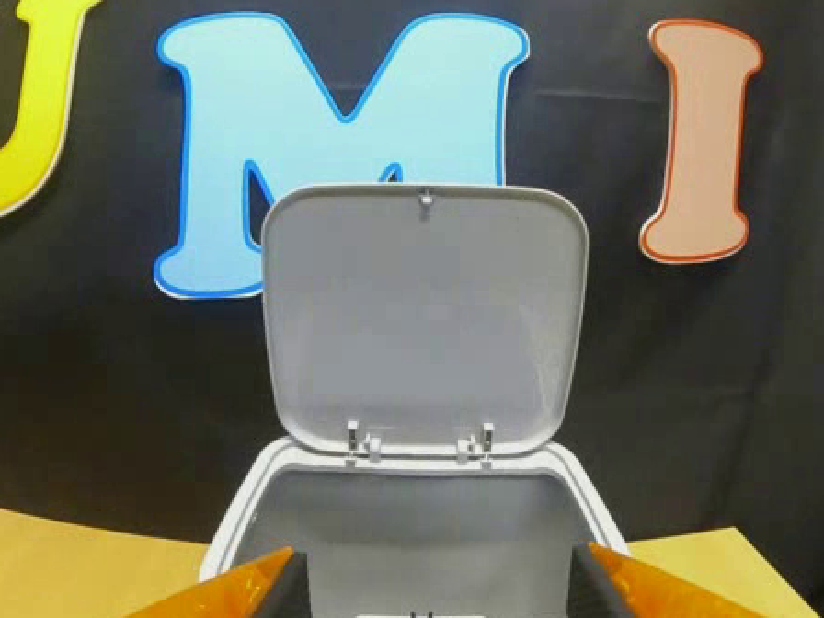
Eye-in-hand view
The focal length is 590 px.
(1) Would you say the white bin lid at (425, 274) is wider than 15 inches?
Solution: nope
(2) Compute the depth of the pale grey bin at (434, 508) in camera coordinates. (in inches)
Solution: 15.1 inches
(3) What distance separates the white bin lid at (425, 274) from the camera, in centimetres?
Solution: 32.8 centimetres
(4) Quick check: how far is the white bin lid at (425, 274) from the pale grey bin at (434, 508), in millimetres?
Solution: 186 millimetres
